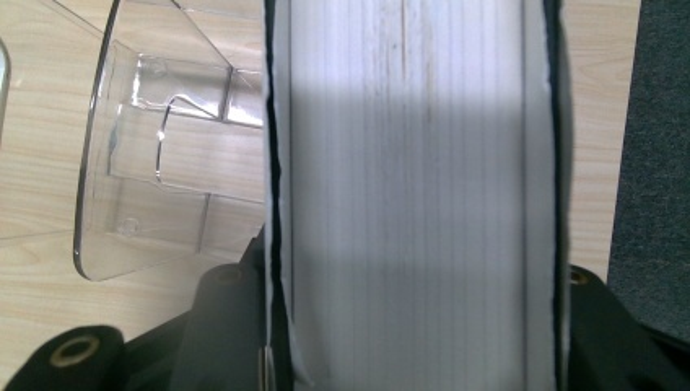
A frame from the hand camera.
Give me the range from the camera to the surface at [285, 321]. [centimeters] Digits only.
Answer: 6.5
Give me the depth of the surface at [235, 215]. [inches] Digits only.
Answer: 10.6
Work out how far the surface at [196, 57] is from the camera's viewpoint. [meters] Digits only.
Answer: 0.268
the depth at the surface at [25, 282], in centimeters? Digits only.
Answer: 27.7
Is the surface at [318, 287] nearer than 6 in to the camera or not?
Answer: yes
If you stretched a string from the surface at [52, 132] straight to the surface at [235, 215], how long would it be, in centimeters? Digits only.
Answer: 16.0
